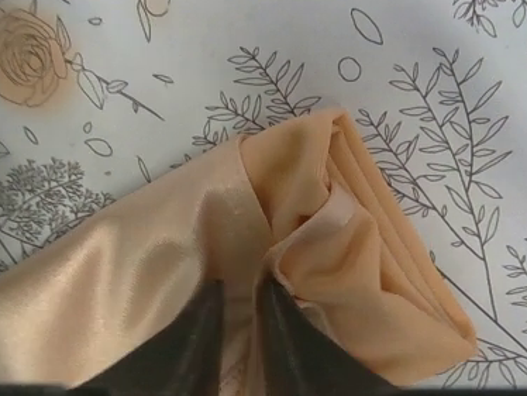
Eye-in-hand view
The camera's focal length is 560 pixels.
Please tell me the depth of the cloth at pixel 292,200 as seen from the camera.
136 mm.

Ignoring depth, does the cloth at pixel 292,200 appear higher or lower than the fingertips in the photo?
Higher.

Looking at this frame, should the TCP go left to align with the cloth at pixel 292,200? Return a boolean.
False

